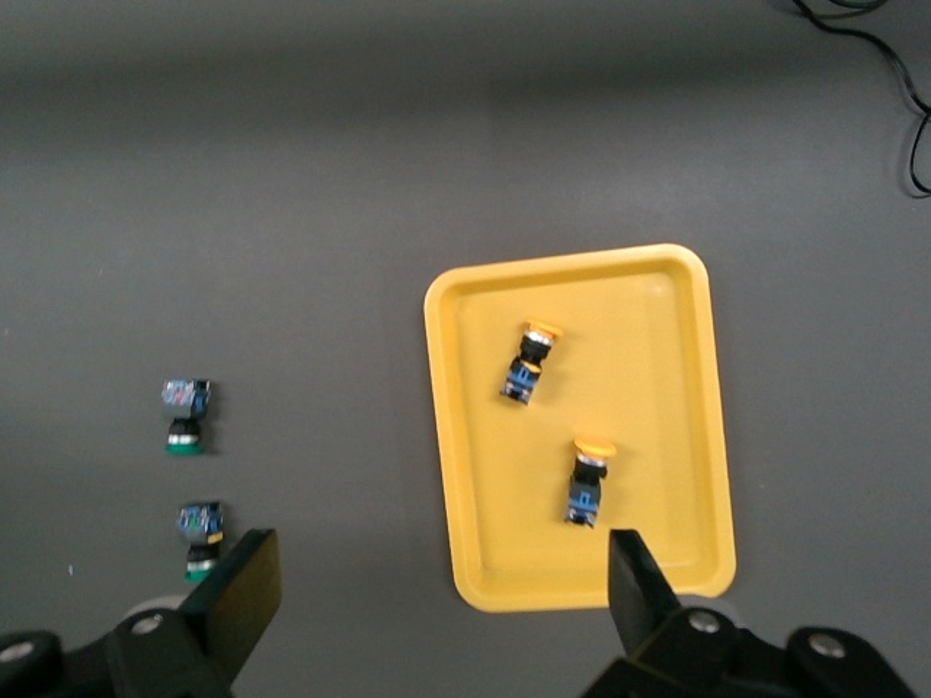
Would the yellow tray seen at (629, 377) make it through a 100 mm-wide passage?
no
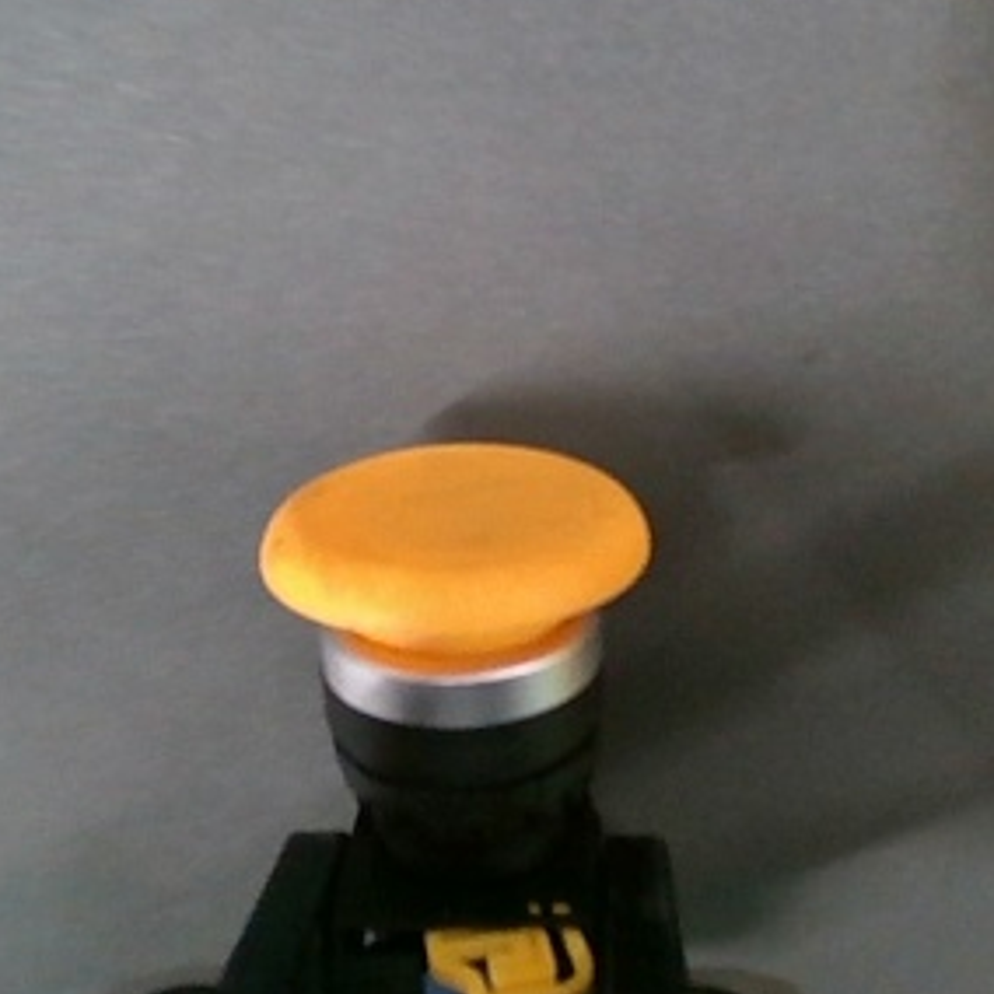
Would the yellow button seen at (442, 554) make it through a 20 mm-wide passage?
no
